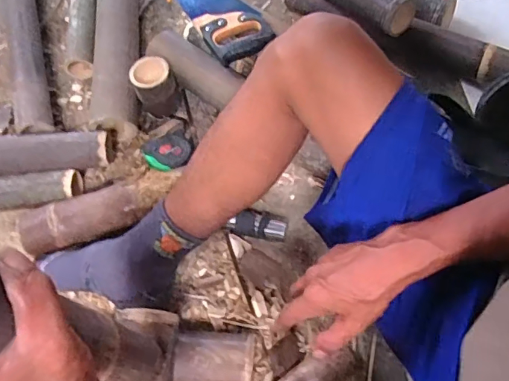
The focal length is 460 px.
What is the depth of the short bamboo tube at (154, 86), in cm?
83.8
